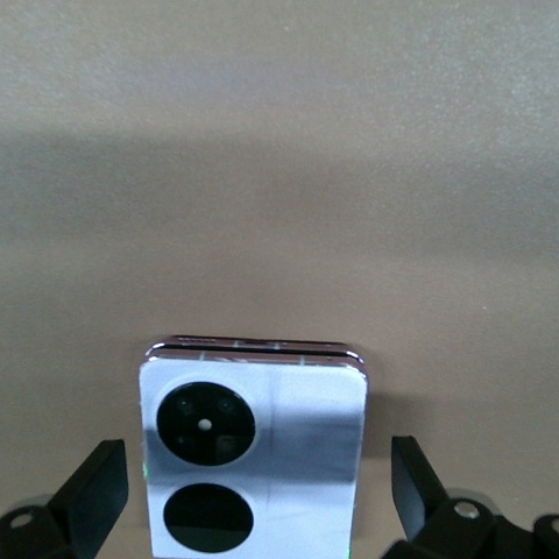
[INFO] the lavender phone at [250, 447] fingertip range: 0.8 in
